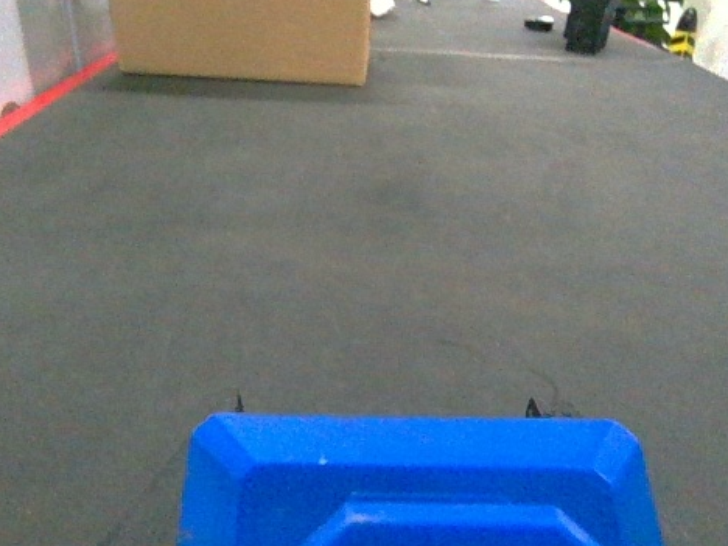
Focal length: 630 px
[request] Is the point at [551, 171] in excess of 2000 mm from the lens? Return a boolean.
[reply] False
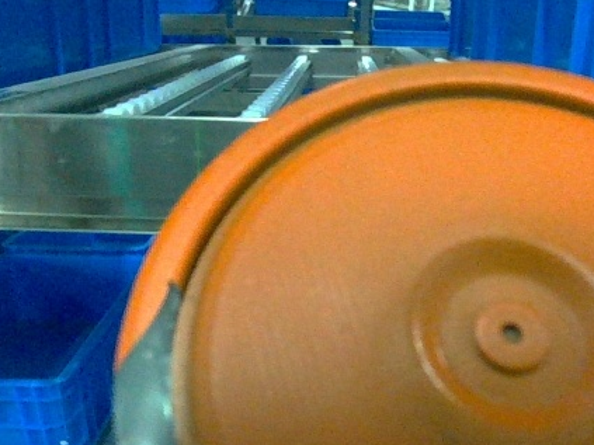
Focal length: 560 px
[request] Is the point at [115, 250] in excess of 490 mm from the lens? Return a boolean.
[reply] True
